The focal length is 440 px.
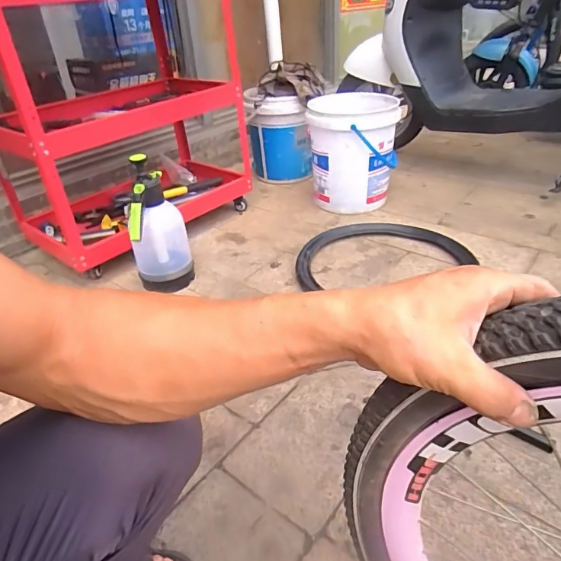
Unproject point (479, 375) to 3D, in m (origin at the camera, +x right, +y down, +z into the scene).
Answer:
(0.102, 0.048, 0.225)

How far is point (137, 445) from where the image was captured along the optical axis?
319 mm

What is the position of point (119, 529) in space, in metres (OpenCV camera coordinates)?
(-0.122, 0.188, 0.334)

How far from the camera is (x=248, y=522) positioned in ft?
2.10

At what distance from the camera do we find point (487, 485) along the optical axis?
25.92 inches

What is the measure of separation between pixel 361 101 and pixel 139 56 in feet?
2.56

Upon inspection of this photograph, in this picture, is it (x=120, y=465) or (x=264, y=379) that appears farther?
(x=120, y=465)

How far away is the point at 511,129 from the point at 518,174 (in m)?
0.28

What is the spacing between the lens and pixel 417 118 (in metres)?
1.63

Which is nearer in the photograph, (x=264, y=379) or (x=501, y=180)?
(x=264, y=379)

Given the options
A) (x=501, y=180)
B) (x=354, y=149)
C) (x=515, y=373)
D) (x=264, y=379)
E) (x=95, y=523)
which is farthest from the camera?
(x=501, y=180)

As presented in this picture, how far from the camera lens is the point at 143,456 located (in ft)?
1.04

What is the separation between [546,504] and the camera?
63.1 cm

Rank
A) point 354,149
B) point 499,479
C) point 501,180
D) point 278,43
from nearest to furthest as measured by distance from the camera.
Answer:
point 499,479 < point 354,149 < point 278,43 < point 501,180

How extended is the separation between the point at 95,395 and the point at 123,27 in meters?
1.52

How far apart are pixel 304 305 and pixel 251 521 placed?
0.51 m

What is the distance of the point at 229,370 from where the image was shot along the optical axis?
27.2cm

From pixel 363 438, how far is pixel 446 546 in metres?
0.40

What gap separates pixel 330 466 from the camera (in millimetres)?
707

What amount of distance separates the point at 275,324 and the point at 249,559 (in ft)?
1.59

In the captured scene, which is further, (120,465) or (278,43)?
(278,43)

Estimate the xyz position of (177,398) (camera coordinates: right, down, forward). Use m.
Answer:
(-0.066, 0.075, 0.281)

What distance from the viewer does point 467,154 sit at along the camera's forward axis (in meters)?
1.82
